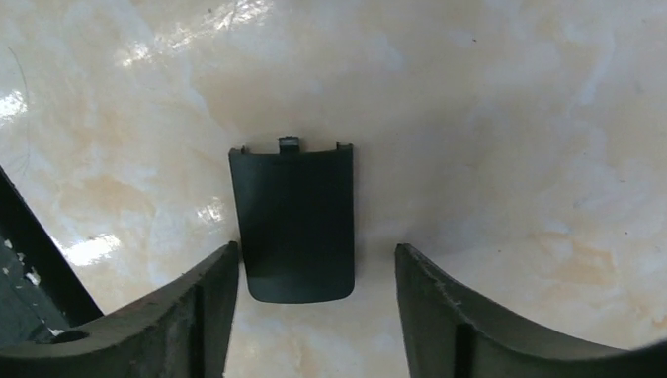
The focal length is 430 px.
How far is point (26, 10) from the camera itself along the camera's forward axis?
117 mm

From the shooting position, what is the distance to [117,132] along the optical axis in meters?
0.13

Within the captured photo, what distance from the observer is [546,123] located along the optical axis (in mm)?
132

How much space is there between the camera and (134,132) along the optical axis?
0.13 metres

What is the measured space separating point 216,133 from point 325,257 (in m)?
0.06

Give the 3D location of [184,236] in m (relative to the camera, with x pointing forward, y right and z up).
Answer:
(0.147, -0.052, -0.016)

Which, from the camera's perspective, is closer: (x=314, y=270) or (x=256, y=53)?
(x=256, y=53)

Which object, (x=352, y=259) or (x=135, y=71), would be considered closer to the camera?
(x=135, y=71)

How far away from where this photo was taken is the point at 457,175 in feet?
0.46

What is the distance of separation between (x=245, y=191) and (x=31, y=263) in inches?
3.36

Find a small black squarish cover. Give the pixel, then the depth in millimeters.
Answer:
(292, 222), 140 millimeters

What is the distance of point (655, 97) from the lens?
13.0cm

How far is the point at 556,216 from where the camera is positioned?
14.6 cm

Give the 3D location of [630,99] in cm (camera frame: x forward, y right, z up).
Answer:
(13.0, 9.0, 2.7)

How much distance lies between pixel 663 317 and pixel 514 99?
11.2 cm

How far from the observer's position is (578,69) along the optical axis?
0.414 ft
